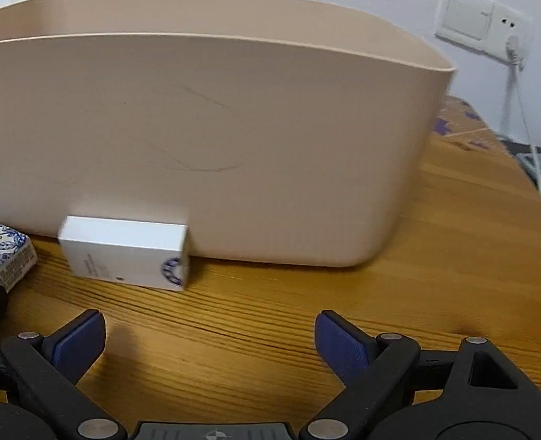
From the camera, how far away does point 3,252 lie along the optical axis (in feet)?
0.473

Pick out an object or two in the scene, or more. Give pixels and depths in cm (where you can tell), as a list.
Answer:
- cable [515, 48]
- white box [127, 251]: 15.7 cm

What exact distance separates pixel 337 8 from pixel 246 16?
73 mm

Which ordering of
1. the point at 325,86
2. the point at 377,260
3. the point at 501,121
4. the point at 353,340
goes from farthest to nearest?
the point at 501,121 > the point at 377,260 > the point at 325,86 > the point at 353,340

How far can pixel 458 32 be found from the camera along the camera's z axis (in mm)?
477

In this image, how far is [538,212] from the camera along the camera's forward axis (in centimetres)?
29.8

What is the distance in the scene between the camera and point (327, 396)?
0.477 ft

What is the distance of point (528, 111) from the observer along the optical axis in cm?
53.3

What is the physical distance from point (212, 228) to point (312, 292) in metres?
0.060

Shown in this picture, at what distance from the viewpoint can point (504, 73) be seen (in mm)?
504

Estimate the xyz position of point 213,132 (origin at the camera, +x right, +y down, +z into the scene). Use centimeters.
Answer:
(-2.0, -3.2, 13.7)

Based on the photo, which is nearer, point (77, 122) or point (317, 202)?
point (77, 122)

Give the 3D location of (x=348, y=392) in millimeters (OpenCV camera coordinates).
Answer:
(16, 34, 71)

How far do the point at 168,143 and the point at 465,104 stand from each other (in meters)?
0.530

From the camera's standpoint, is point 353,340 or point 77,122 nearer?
point 353,340

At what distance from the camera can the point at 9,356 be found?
69 millimetres

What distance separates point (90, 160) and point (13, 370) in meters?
0.098

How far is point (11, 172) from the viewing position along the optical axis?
0.148 metres
